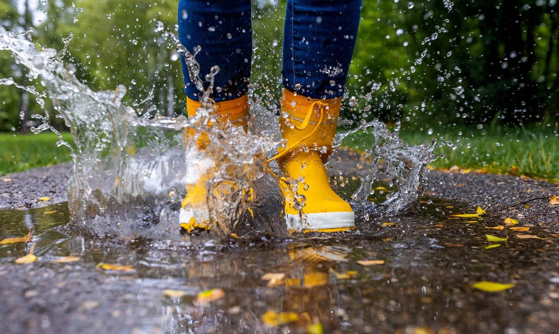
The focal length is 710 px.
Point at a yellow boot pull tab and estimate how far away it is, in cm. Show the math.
Location: (304, 126)
Endpoints: (269, 161), (325, 102)
Apparent size = sqrt((325 - 269)**2 + (161 - 102)**2) = 81 px
Real size ~ 12.6 cm
Depth = focal length * real size / apparent size = 710 * 12.6 / 81 = 110.4 cm
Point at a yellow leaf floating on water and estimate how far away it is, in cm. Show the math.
Location: (492, 286)
Endpoints: (472, 285), (514, 286)
Apparent size = sqrt((514 - 472)**2 + (286 - 285)**2) = 42 px
Real size ~ 4.6 cm
Depth = focal length * real size / apparent size = 710 * 4.6 / 42 = 77.8 cm
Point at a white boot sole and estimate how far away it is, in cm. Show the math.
Location: (321, 221)
Endpoints: (286, 222), (354, 220)
Apparent size = sqrt((354 - 286)**2 + (222 - 220)**2) = 68 px
Real size ~ 10.0 cm
Depth = focal length * real size / apparent size = 710 * 10.0 / 68 = 104.4 cm
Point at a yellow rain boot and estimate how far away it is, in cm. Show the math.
Location: (310, 165)
Endpoints: (301, 96), (320, 231)
Apparent size = sqrt((320 - 301)**2 + (231 - 96)**2) = 136 px
Real size ~ 21.2 cm
Depth = focal length * real size / apparent size = 710 * 21.2 / 136 = 110.7 cm
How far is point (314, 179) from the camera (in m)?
1.099
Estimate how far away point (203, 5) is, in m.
1.014
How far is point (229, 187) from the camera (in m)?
1.000
